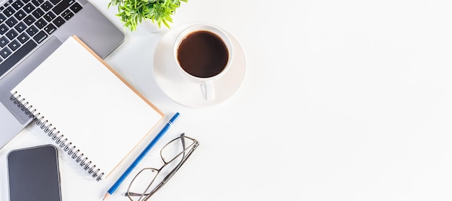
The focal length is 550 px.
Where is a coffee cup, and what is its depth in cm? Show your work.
Pixel: (203, 56)
Endpoints: (198, 24), (209, 100)
Span in pixels = √((209 - 198)² + (100 - 24)²) = 77 px
Actual span ≈ 11.8 cm
Distance = focal length × actual span / span in pixels = 550 × 11.8 / 77 = 84.3 cm
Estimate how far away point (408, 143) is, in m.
0.934
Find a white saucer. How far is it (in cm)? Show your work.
Pixel: (190, 88)
Endpoints: (153, 66), (241, 83)
Span in pixels = √((241 - 153)² + (83 - 66)²) = 90 px
Actual span ≈ 14.4 cm
Distance = focal length × actual span / span in pixels = 550 × 14.4 / 90 = 88.0 cm
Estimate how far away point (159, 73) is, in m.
0.870
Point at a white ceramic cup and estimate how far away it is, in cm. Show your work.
Pixel: (198, 79)
Endpoints: (198, 24), (209, 100)
Span in pixels = √((209 - 198)² + (100 - 24)²) = 77 px
Actual span ≈ 11.7 cm
Distance = focal length × actual span / span in pixels = 550 × 11.7 / 77 = 83.6 cm
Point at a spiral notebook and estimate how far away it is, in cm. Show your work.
Pixel: (86, 108)
Endpoints: (37, 68), (133, 148)
Span in pixels = √((133 - 37)² + (148 - 68)²) = 125 px
Actual span ≈ 19.9 cm
Distance = focal length × actual span / span in pixels = 550 × 19.9 / 125 = 87.6 cm
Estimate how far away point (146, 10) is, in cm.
79.1
